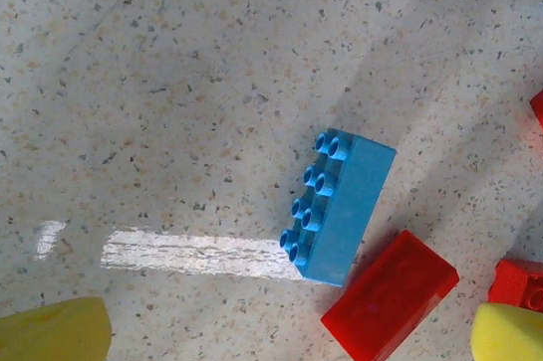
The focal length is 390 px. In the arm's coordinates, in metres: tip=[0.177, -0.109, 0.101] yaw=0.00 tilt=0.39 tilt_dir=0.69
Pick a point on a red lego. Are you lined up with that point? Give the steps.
Red lego: at (407, 281)
Where the gripper would land: (229, 210)
Gap right in the image ≈ 0.080 m
Gap up in the image ≈ -0.035 m
Image right, in the arm's axes = (cos(yaw), sin(yaw)) = (cos(0.00), sin(0.00)) = (1.000, 0.000)
Image up, in the arm's axes = (-sin(yaw), cos(yaw)) = (0.000, 1.000)
Move = gap right × image right + gap up × image up = 0.080 × (1.000, 0.000) + (-0.035) × (0.000, 1.000) = (0.080, -0.035) m
New position = tip + move = (0.177, -0.109) + (0.080, -0.035) = (0.257, -0.144) m
Distance to move = √(0.080² + (-0.035)²) = 0.087 m
Lined up (within 0.02 m)? 0.087 ≥ 0.02, so no
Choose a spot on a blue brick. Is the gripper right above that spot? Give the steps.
Blue brick: at (345, 180)
Where the gripper would land: (229, 210)
Gap right in the image ≈ 0.043 m
Gap up in the image ≈ 0.019 m
Image right, in the arm's axes = (cos(yaw), sin(yaw)) = (cos(0.00), sin(0.00)) = (1.000, 0.000)
Image up, in the arm's axes = (-sin(yaw), cos(yaw)) = (0.000, 1.000)
Move = gap right × image right + gap up × image up = 0.043 × (1.000, 0.000) + 0.019 × (0.000, 1.000) = (0.043, 0.019) m
New position = tip + move = (0.177, -0.109) + (0.043, 0.019) = (0.220, -0.090) m
Distance to move = √(0.043² + 0.019²) = 0.047 m
Lined up (within 0.02 m)? 0.047 ≥ 0.02, so no
